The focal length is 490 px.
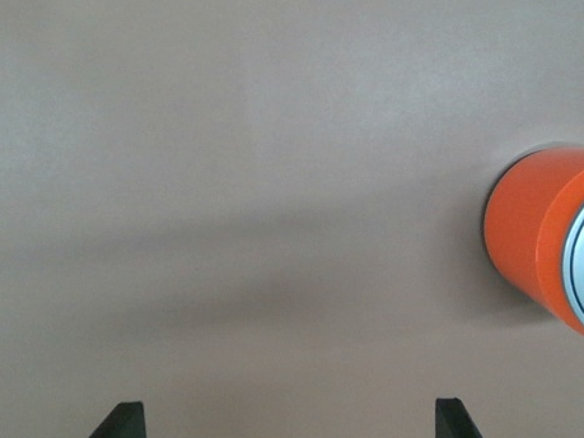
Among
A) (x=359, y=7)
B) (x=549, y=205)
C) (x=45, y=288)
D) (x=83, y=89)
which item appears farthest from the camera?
(x=45, y=288)

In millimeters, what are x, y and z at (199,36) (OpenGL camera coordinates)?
(-109, 216, -594)

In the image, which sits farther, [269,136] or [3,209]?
[3,209]

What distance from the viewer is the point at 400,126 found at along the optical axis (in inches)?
23.01

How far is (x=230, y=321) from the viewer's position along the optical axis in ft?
2.111

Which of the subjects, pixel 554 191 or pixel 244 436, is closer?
pixel 554 191

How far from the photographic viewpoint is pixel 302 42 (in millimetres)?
582

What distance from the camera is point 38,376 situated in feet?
2.244

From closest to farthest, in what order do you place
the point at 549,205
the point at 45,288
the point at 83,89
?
the point at 549,205 → the point at 83,89 → the point at 45,288

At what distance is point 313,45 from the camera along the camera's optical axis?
58.1 centimetres

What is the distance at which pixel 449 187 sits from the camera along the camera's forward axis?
0.589 meters

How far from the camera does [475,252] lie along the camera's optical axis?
0.597 m

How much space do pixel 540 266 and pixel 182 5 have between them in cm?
48.6

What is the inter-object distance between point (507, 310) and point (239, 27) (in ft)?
1.564

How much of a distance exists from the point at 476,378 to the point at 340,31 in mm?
467

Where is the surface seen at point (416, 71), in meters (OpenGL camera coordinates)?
(0.147, 0.173, -0.573)

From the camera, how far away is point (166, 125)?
61.4 cm

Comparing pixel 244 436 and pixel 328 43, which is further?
pixel 244 436

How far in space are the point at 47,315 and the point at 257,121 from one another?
38.0 cm

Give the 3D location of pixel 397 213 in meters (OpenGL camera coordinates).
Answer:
(0.130, 0.007, -0.600)

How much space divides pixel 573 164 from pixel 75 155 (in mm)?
565

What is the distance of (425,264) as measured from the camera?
1.988 ft

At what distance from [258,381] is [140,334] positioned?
0.168m
